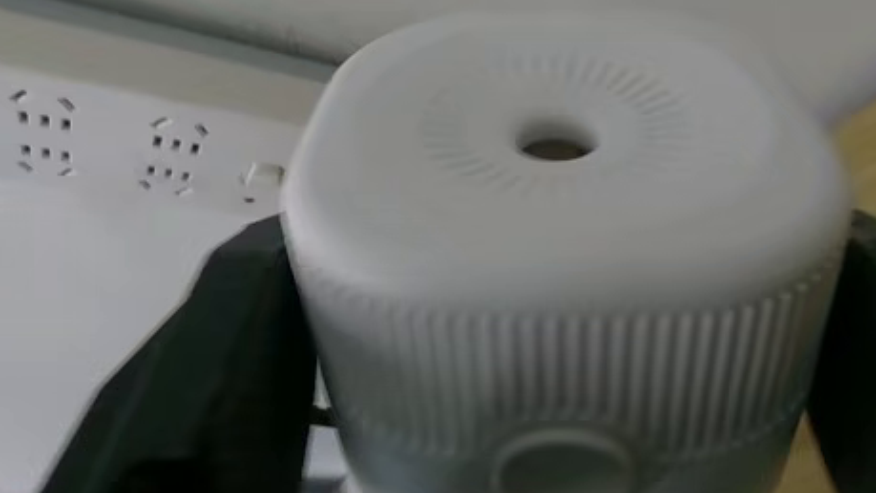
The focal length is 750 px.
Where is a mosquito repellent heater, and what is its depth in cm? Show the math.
Pixel: (567, 226)
Opposite edges: (300, 287), (833, 287)
Size in the image = 833 − 300 = 533 px
True size ≈ 5.0 cm
Distance from the camera = focal length × true size ÷ size in the image = 750 × 5.0 ÷ 533 = 7.0 cm
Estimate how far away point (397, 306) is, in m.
0.063
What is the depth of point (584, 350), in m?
0.063
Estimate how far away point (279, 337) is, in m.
0.072
